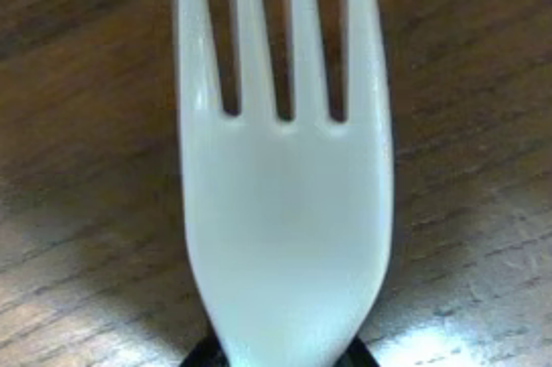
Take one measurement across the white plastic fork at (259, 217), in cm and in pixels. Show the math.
Real size ~ 2.7 cm
Opposite edges: (184, 220), (389, 212)
Size in pixels = sqrt((389 - 184)**2 + (220 - 212)**2) = 205 px
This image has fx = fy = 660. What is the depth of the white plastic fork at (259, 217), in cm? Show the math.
Distance = focal length * real size / size in pixels = 660 * 2.7 / 205 = 8.7 cm
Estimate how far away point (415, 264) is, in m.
0.089
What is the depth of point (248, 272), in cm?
8.8
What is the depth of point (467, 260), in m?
0.088
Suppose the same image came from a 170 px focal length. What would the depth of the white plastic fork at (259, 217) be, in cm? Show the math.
Distance = focal length * real size / size in pixels = 170 * 2.7 / 205 = 2.2 cm
